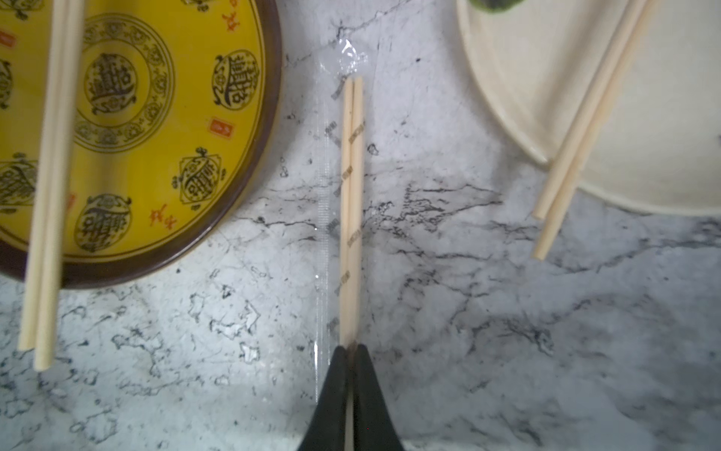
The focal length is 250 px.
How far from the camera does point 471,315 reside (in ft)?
0.34

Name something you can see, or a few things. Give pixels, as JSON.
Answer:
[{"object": "bare chopsticks", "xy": [51, 196]}]

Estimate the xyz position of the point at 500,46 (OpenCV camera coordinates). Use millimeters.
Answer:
(59, -64, 99)

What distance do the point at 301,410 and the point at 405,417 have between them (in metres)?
0.04

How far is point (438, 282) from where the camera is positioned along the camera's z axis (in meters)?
0.10

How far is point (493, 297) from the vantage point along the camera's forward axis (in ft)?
0.34

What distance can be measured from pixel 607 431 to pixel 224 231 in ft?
0.57

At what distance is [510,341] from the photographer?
4.05 inches

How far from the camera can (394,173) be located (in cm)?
10.6

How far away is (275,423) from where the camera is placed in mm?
106

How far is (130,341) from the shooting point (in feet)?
0.35

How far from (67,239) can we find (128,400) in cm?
6.8

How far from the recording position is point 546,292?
0.336ft

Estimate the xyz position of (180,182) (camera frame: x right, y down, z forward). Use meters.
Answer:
(-0.070, -0.014, 0.103)
